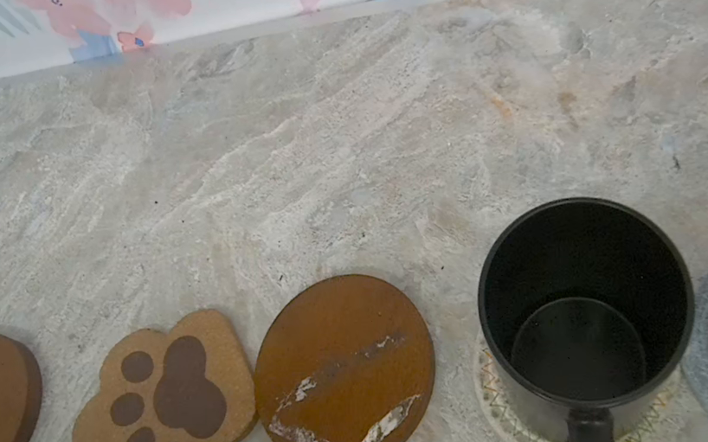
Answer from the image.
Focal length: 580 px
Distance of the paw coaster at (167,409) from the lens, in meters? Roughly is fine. The depth is 0.38 meters.
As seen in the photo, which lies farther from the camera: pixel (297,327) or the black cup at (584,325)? The more distant is pixel (297,327).
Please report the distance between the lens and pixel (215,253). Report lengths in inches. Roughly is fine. Roughly 17 inches from the viewpoint.
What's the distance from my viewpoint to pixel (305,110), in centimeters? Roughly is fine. 47 centimeters.
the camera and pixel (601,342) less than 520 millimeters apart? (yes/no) Yes
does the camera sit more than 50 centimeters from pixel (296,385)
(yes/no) No
